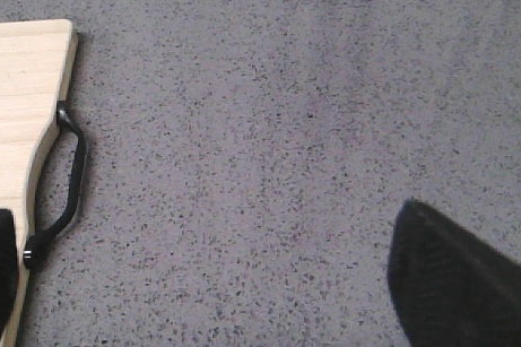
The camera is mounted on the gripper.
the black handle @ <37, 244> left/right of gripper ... Left
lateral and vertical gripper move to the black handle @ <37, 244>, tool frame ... Left: 9.1 centimetres / down: 10.9 centimetres
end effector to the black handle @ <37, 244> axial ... 15.3 centimetres
